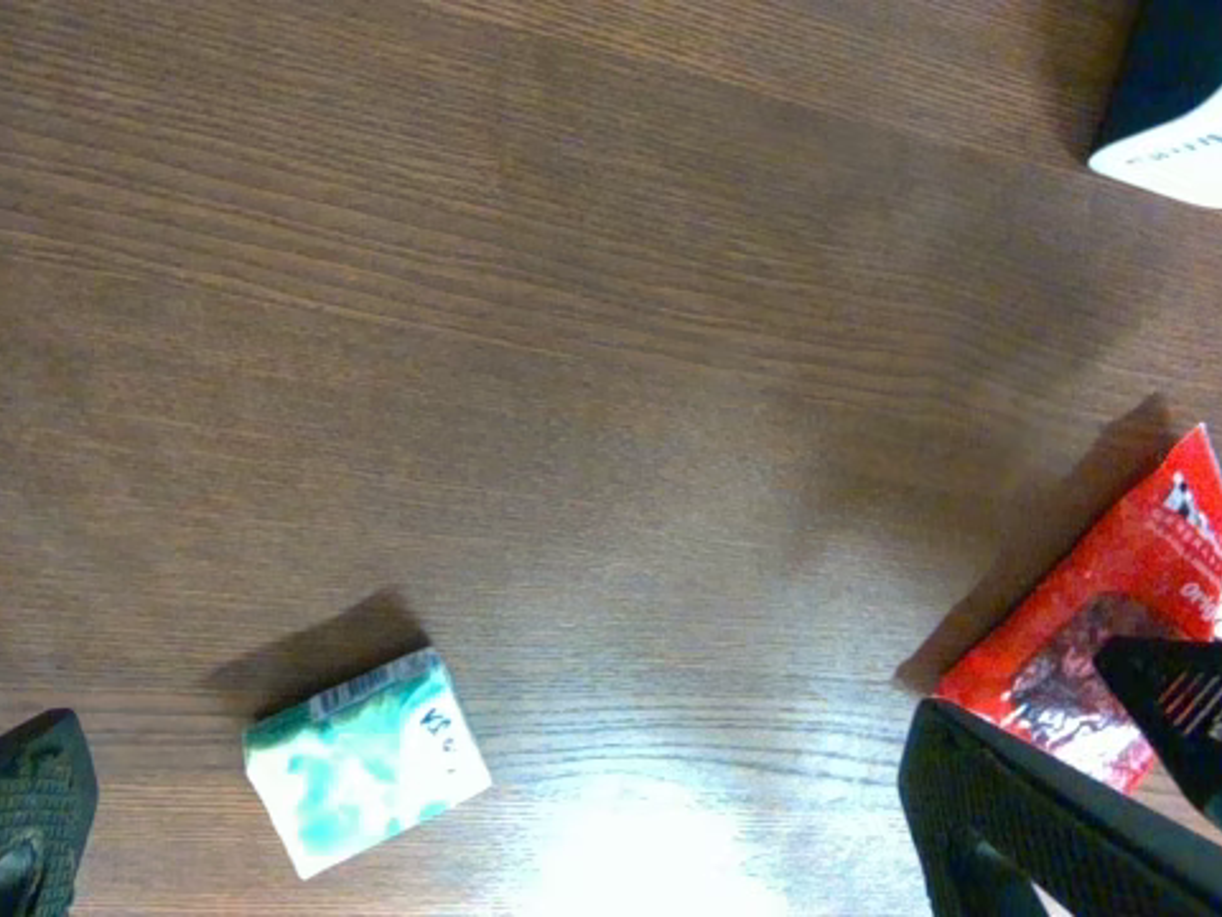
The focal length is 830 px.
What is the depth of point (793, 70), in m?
0.30
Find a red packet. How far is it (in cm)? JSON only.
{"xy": [1154, 574], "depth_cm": 35.0}
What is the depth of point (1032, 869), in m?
0.07
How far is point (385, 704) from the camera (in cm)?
28.4
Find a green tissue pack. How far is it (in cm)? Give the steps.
Pixel: (362, 755)
Opposite edges: (269, 807), (461, 713)
Apparent size = sqrt((461 - 269)**2 + (807 - 713)**2) = 214 px
Physical size ~ 7.2 cm
Distance from the camera = focal length * physical size / apparent size = 830 * 7.2 / 214 = 27.9 cm
